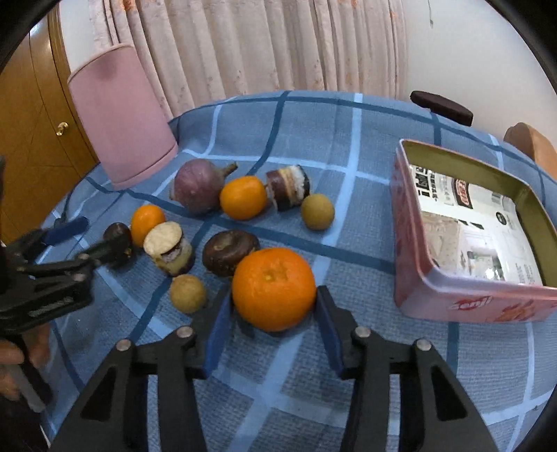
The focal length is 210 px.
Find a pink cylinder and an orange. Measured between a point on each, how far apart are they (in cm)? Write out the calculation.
Pink cylinder: pixel (122, 118), depth ≈ 21.2 cm
Orange: pixel (273, 283), depth ≈ 10.0 cm
Difference in the image plane ≈ 28.7 cm
Depth difference = 21.2 - 10.0 = 11.2 cm
Distance = sqrt(difference in the image plane^2 + depth difference^2) = sqrt(28.7^2 + 11.2^2) = 30.8 cm
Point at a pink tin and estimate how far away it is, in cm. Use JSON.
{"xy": [426, 292], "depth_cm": 8.3}
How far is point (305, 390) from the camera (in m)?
0.091
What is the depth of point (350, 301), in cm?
12.2
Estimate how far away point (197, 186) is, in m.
0.168
